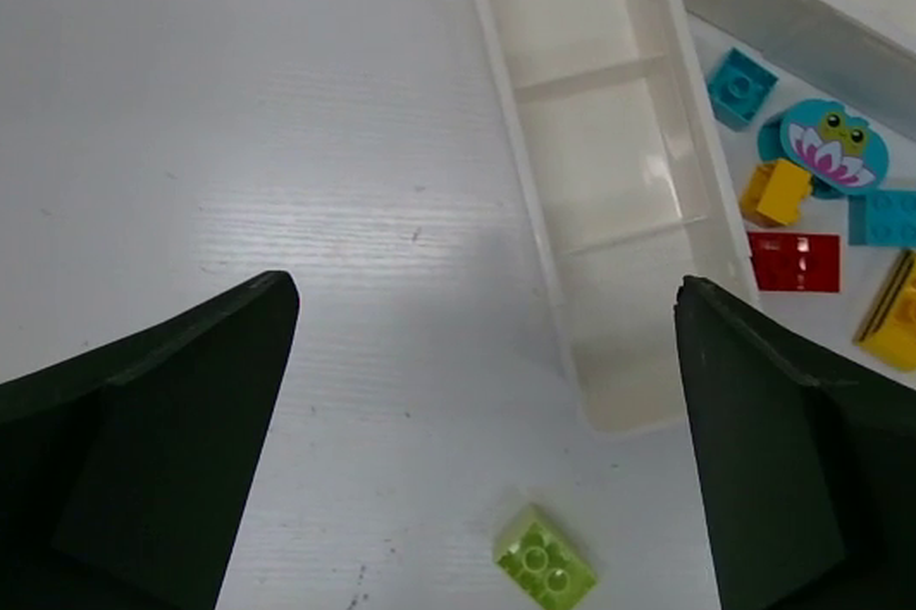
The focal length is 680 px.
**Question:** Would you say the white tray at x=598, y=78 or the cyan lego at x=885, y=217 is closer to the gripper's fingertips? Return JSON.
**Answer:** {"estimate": "white tray"}

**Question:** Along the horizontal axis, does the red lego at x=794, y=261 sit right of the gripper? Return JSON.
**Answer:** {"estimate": true}

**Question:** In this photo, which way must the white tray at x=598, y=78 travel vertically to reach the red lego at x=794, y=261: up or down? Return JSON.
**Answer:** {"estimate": "down"}

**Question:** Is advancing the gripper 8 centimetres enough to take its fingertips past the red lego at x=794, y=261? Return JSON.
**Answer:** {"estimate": false}

